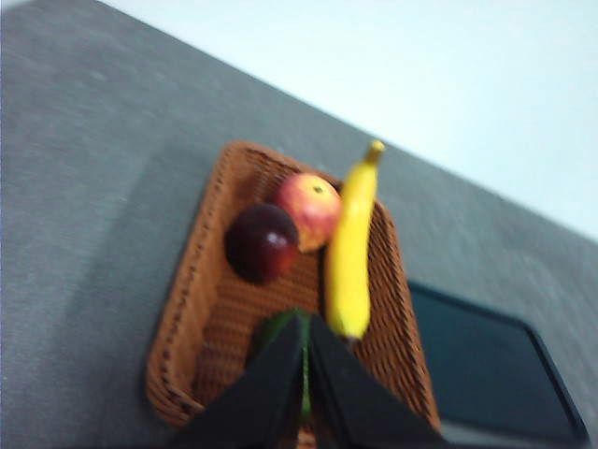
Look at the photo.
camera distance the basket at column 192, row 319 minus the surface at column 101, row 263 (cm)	-4.8
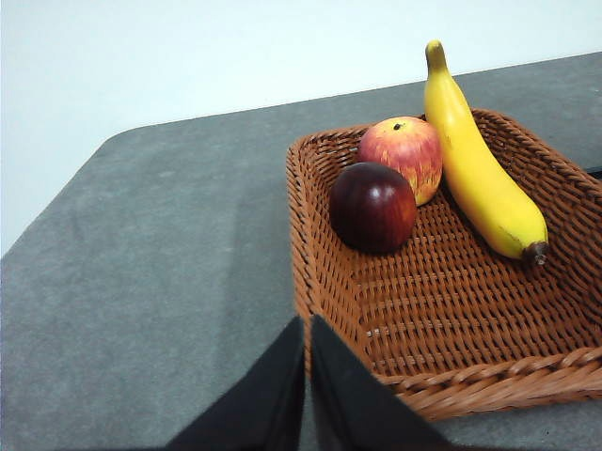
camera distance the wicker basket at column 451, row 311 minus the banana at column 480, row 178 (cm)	-4.7
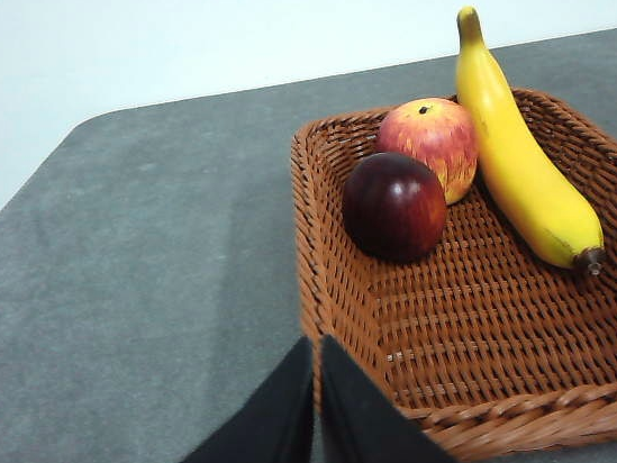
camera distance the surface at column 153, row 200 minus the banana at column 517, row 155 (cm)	14.3
